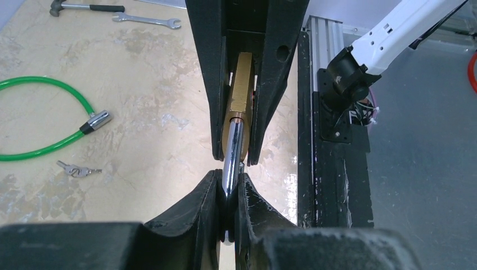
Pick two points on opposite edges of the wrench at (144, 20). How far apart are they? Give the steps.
True span ≈ 15.4 cm
Edges: (114, 17), (175, 24)
Span in pixels = √((175 − 114)² + (24 − 17)²) = 61 px
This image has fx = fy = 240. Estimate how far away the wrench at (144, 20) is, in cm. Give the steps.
Distance from the camera = focal length × true span ÷ span in pixels = 240 × 15.4 ÷ 61 = 60.6 cm
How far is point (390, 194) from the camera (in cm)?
48.9
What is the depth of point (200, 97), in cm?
54.2
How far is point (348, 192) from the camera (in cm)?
48.0
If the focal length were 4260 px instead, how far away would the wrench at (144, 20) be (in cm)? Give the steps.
Distance from the camera = focal length × true span ÷ span in pixels = 4260 × 15.4 ÷ 61 = 1075.5 cm
